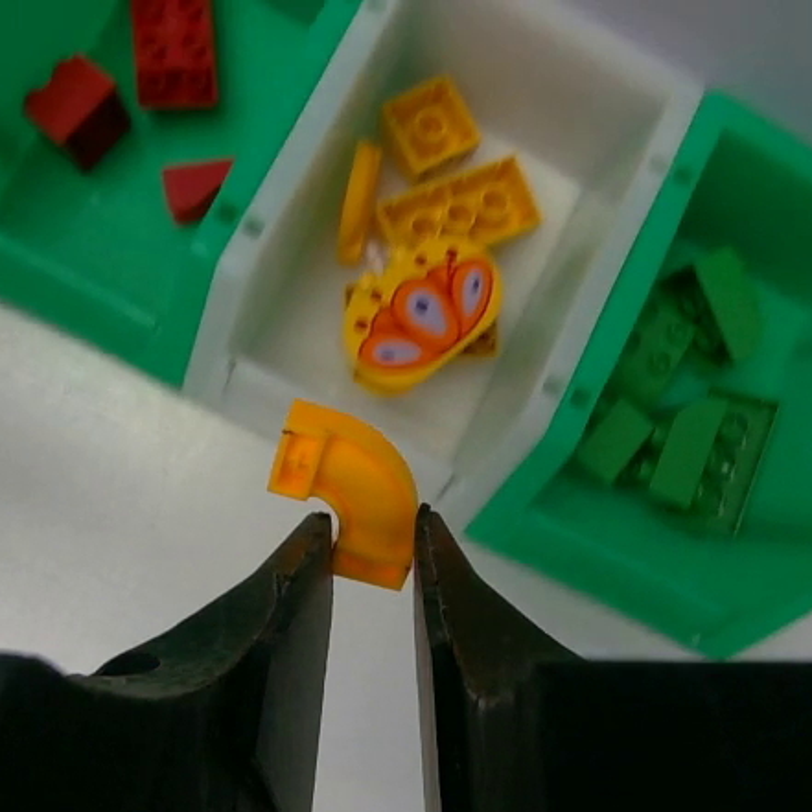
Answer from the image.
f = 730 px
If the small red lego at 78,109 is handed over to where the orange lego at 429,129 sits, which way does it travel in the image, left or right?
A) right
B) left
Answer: A) right
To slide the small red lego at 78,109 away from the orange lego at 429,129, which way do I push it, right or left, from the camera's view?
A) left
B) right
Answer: A) left
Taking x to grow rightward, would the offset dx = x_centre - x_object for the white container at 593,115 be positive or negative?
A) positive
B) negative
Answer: B) negative
